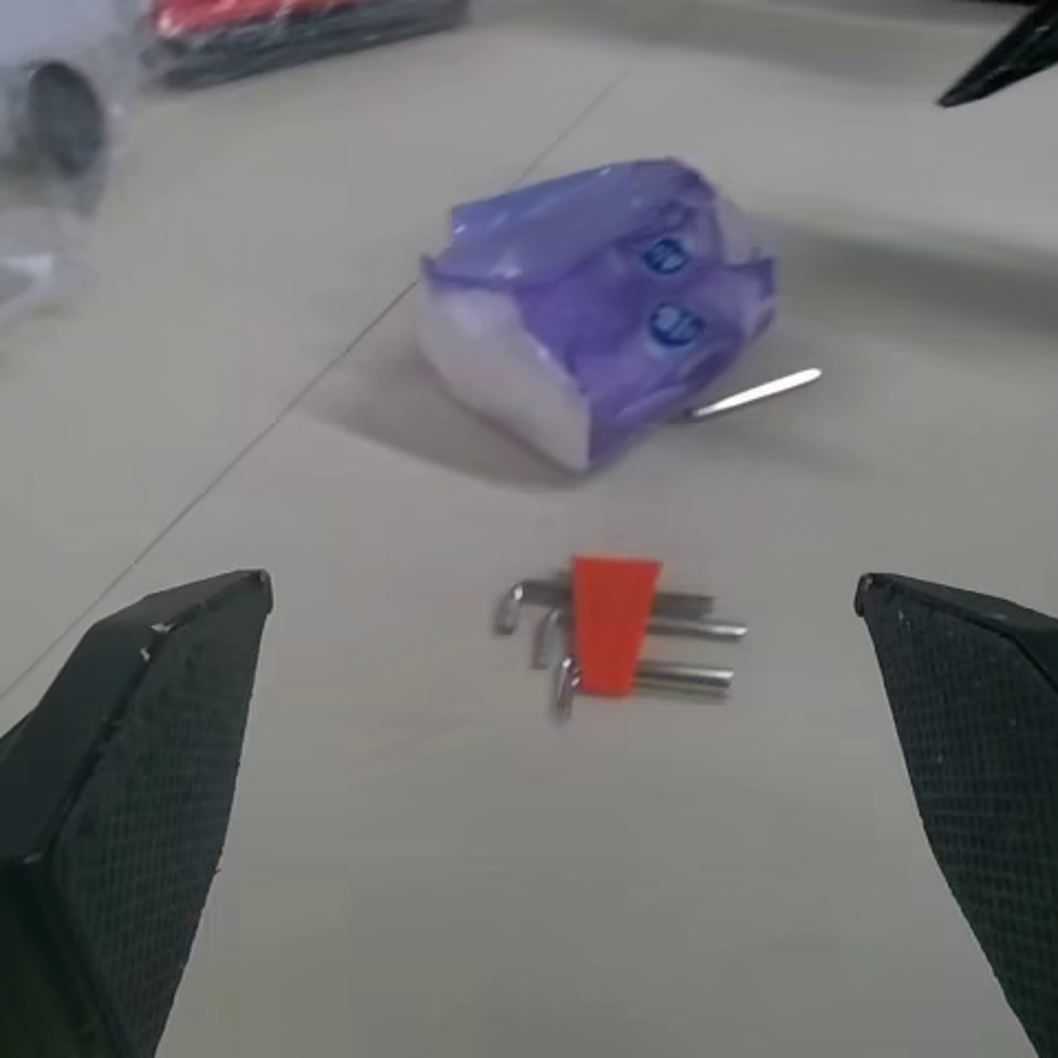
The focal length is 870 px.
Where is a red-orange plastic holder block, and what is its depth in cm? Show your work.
Location: (611, 589)
Endpoints: (576, 625), (646, 625)
Apparent span = 646 - 576 = 70 px
True span: about 2.2 cm
Distance = focal length * true span / apparent span = 870 * 2.2 / 70 = 27.3 cm
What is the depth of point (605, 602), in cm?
27.1
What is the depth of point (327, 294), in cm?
39.7
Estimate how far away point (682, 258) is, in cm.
33.9
